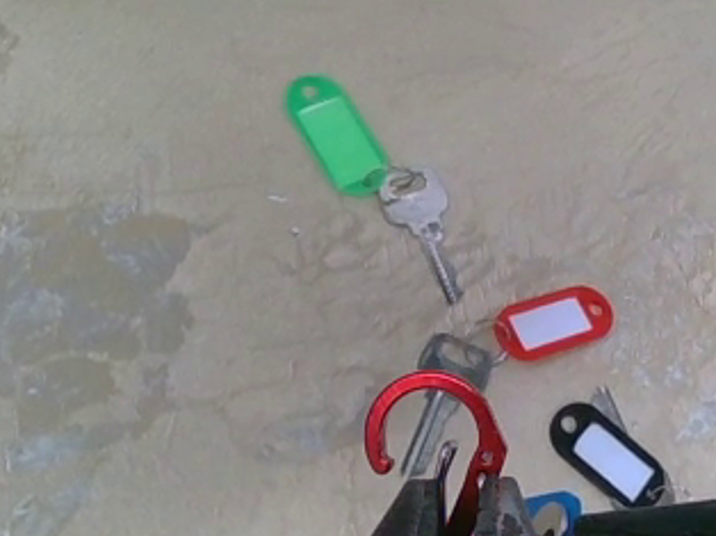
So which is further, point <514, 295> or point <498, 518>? Of point <514, 295> and point <498, 518>, the more remote from the camera is point <514, 295>.
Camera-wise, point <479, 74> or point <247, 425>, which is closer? Of point <247, 425> and point <479, 74>, the one nearer the lens is point <247, 425>.
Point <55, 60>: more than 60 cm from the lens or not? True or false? False
